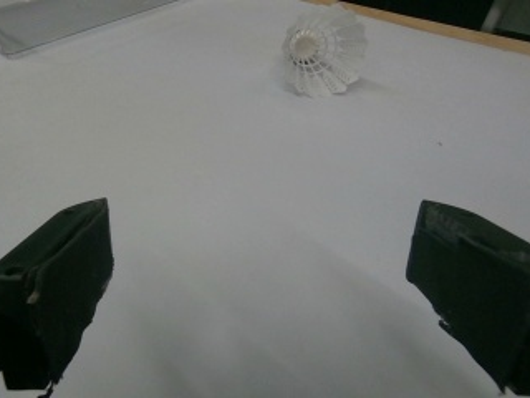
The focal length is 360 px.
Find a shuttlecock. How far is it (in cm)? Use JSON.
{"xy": [323, 50], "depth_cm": 27.1}
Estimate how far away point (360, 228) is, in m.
0.18
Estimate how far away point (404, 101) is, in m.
0.26
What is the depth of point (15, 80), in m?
0.30
